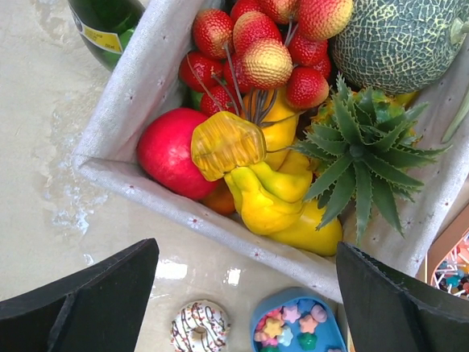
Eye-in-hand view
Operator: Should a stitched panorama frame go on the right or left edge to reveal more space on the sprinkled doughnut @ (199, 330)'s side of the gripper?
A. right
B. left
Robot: B. left
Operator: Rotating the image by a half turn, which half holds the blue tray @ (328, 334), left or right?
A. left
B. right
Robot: A. left
